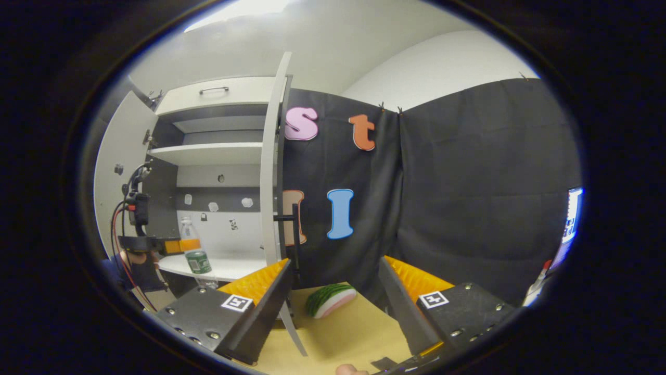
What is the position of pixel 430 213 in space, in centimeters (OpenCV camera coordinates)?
(55.7, 14.4, 84.1)

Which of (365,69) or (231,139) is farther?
(365,69)

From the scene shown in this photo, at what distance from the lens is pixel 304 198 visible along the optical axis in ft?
2.741

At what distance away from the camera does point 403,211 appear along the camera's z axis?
1.017 m

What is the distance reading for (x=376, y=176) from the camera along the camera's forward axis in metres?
0.985

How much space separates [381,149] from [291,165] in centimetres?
57.6

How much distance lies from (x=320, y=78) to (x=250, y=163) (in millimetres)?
2099

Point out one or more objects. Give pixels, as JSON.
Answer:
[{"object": "tan table", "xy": [344, 333]}]

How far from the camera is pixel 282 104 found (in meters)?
0.433

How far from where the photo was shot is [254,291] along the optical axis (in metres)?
0.084

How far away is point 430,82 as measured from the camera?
0.924 meters

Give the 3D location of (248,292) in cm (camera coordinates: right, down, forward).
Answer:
(-5.7, 7.7, 8.1)

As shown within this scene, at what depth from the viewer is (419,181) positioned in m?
0.920

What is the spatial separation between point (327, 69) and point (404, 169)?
6.154ft

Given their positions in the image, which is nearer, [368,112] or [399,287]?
[399,287]

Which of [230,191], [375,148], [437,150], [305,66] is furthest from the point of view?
[305,66]

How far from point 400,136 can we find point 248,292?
4.020 feet

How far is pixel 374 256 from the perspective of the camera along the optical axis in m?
1.001
